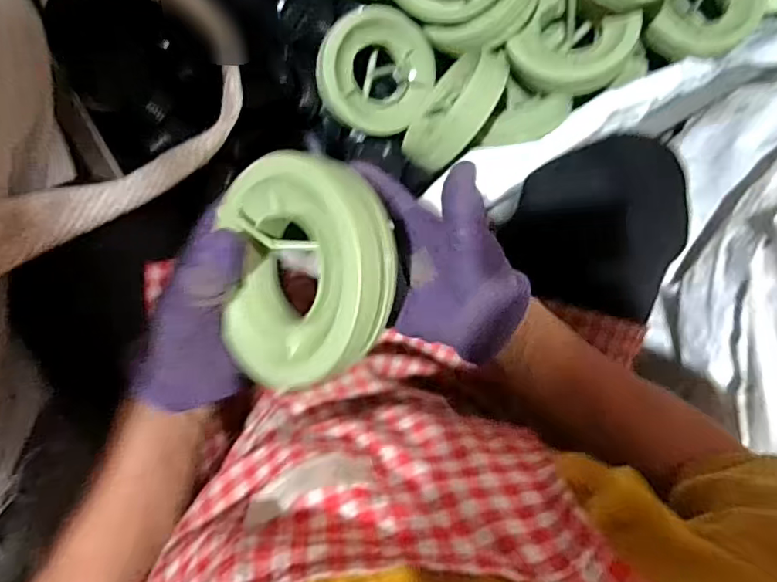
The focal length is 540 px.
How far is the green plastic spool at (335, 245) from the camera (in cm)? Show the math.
Opposite edges: (297, 151), (297, 390)
True span: about 14.3 cm
Apparent span = 390 - 151 = 239 px
Distance from the camera = focal length * true span / apparent span = 540 * 14.3 / 239 = 32.3 cm
